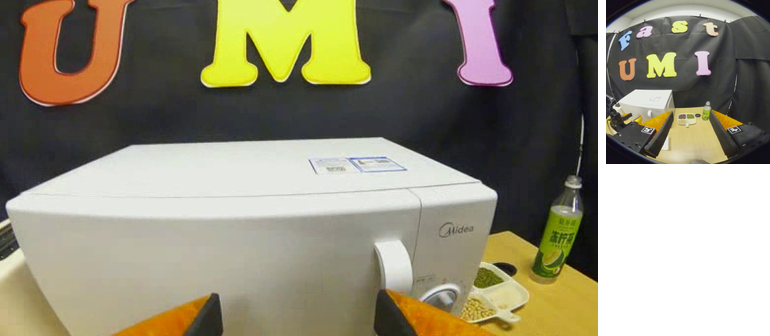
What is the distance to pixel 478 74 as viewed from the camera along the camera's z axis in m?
0.66

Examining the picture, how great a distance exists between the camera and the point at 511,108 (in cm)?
68.4

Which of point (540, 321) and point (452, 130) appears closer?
point (540, 321)

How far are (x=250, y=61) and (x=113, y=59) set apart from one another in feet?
0.99

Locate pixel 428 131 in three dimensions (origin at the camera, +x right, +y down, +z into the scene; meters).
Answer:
(0.303, -0.097, 0.692)

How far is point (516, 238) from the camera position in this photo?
0.58 meters

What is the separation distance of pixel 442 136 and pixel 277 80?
41.4 cm

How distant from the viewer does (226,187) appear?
0.763ft

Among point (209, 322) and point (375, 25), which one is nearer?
point (209, 322)

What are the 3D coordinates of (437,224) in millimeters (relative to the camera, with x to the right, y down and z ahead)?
(105, 50, 220)

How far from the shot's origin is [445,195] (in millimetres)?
218

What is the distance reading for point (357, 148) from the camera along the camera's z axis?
0.40 metres

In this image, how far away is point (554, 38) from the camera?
0.64m

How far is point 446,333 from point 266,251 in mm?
133

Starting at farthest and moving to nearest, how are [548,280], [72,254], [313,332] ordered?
[548,280] → [313,332] → [72,254]

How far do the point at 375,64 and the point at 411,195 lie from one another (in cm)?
54.6

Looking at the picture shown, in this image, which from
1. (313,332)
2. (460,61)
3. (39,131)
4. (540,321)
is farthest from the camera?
(460,61)

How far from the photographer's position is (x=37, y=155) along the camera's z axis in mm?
527

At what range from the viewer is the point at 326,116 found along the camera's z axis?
670mm

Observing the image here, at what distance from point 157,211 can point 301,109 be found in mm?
508

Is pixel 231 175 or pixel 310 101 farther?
pixel 310 101

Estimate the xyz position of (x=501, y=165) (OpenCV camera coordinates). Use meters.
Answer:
(0.534, -0.004, 0.712)

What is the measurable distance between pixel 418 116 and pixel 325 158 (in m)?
0.45
